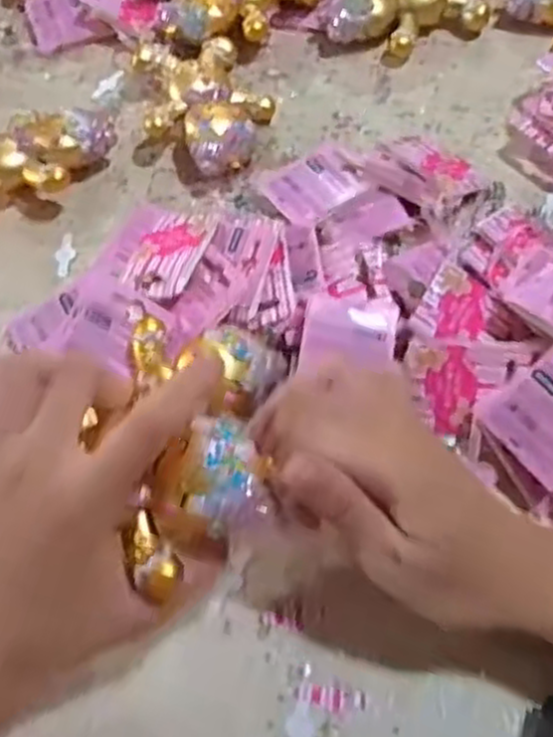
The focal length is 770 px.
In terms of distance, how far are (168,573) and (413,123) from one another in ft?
1.06

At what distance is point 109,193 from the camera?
460mm

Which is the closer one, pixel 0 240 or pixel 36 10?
pixel 0 240

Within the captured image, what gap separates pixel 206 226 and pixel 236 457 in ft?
0.56

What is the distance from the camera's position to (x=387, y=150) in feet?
1.46

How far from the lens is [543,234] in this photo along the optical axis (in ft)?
1.40

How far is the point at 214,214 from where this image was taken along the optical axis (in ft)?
1.39

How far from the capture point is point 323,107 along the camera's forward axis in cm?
48.9

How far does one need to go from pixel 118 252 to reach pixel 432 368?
0.18 metres

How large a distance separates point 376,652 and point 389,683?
0.041 ft

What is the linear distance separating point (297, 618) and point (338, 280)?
0.16 meters

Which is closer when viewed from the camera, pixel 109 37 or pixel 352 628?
pixel 352 628

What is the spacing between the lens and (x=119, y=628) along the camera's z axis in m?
0.31

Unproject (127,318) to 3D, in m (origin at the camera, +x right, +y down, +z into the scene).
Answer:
(-0.078, -0.027, 0.398)

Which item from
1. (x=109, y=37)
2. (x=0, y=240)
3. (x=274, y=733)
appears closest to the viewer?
(x=274, y=733)

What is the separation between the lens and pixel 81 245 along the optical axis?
445 millimetres

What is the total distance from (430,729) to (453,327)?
178mm

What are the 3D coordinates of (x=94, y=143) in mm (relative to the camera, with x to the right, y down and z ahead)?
(-110, -136, 444)

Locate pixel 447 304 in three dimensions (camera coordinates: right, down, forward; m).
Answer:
(0.088, -0.034, 0.401)

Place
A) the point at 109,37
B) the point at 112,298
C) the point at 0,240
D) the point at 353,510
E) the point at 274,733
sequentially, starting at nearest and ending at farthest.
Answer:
the point at 353,510
the point at 274,733
the point at 112,298
the point at 0,240
the point at 109,37

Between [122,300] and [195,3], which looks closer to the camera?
[122,300]

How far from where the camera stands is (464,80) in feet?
1.63

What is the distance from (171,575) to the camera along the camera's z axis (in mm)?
302
